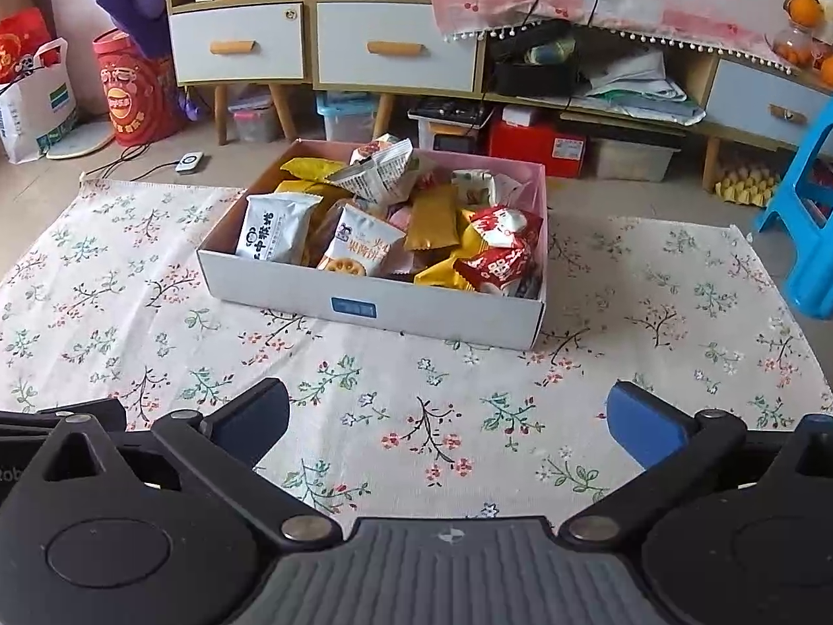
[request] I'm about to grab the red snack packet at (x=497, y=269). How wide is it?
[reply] 4.2 cm
